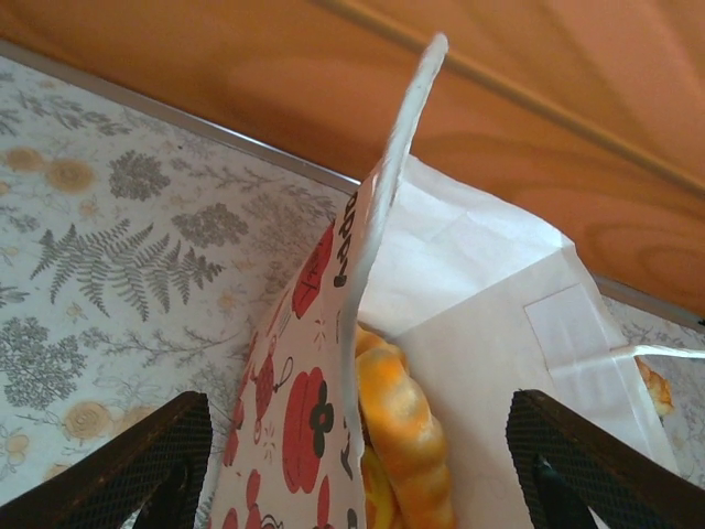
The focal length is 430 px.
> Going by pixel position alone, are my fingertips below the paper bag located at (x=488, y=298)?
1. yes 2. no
1
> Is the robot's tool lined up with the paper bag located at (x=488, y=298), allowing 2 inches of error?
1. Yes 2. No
2
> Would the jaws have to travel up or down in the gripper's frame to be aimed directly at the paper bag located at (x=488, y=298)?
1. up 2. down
2
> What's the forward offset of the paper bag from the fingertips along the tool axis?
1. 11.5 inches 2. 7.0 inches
2
